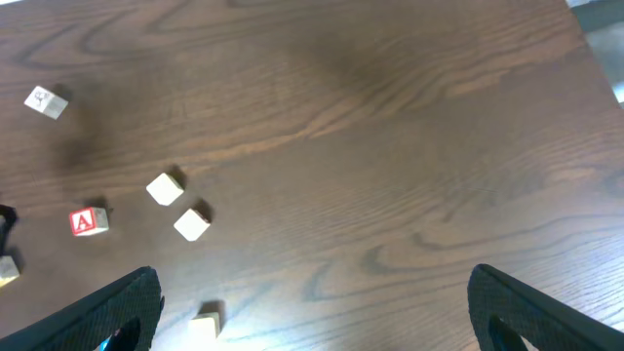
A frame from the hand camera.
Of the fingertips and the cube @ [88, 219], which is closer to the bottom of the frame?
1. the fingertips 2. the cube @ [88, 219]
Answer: 1.
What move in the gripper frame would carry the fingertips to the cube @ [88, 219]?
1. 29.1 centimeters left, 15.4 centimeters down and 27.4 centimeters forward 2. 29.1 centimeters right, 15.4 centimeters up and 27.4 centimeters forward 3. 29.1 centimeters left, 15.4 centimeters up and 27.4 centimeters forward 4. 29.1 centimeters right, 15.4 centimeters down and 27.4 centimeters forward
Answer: 1.
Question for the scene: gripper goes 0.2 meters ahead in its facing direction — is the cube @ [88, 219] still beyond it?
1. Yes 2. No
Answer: 1.
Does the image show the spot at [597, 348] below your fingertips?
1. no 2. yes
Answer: 2.
